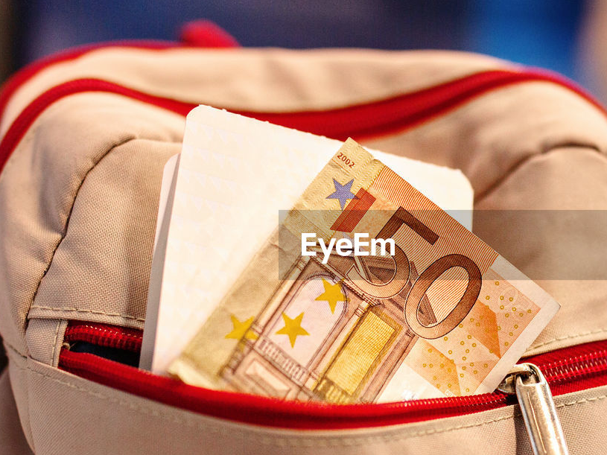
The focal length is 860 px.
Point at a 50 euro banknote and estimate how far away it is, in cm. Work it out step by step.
Location: (367, 300)
Edge pixels: (187, 343), (547, 294)
Apparent size = √((547 − 187)² + (343 − 294)²) = 363 px
Real size ≈ 9.6 cm
Distance from the camera = focal length × real size ÷ apparent size = 860 × 9.6 ÷ 363 = 22.7 cm
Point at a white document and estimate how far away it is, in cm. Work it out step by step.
Location: (243, 214)
Edge pixels: (152, 269), (449, 168)
Apparent size = √((449 − 152)² + (269 − 168)²) = 314 px
Real size ≈ 8.1 cm
Distance from the camera = focal length × real size ÷ apparent size = 860 × 8.1 ÷ 314 = 22.2 cm
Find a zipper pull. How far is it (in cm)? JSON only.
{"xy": [537, 412], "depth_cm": 22.6}
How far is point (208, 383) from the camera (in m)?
0.212
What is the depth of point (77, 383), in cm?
22.4
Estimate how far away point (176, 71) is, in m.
0.309
